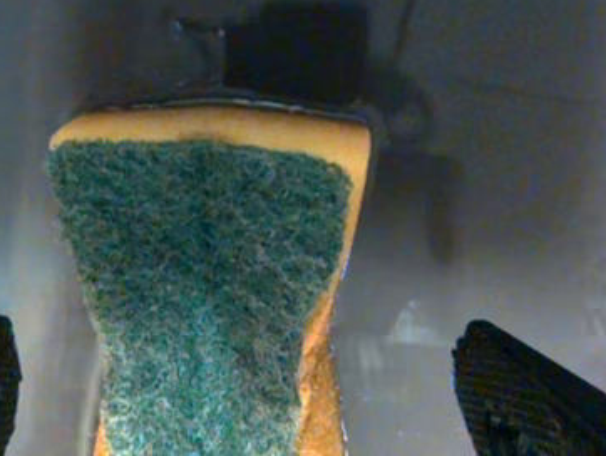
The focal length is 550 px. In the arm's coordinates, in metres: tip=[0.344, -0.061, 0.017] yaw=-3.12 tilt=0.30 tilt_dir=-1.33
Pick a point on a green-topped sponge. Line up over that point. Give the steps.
Green-topped sponge: at (206, 270)
Going straight down, the gripper lands at: (230, 347)
Gap right in the picture ≈ -0.003 m
Gap up in the picture ≈ 0.015 m
Picture right, in the arm's axes = (cos(yaw), sin(yaw)) = (cos(-3.12), sin(-3.12)) = (-1.000, -0.022)
Picture up, in the arm's axes = (-sin(yaw), cos(yaw)) = (0.022, -1.000)
Move = gap right * picture right + gap up * picture up = -0.003 * (-1.000, -0.022) + 0.015 * (0.022, -1.000) = (0.003, -0.015) m
Target = tip + move = (0.344, -0.061) + (0.003, -0.015) = (0.347, -0.076) m
Length of the move = sqrt(0.003^2 + (-0.015)^2) = 0.015 m
Lined up before moving (within 0.02 m)? 0.015 < 0.02, so yes
